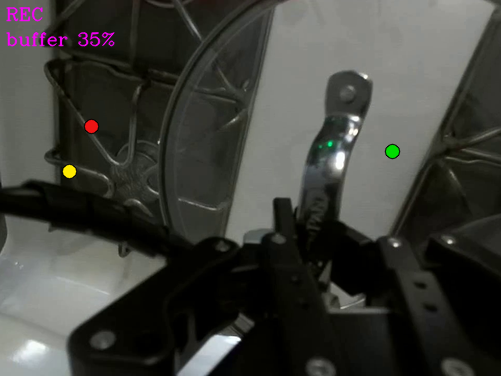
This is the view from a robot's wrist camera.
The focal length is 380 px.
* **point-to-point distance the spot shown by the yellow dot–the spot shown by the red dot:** 6.9 cm.
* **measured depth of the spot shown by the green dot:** 37.0 cm.
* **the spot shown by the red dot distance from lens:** 41.9 cm.
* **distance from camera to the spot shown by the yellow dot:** 44.7 cm.
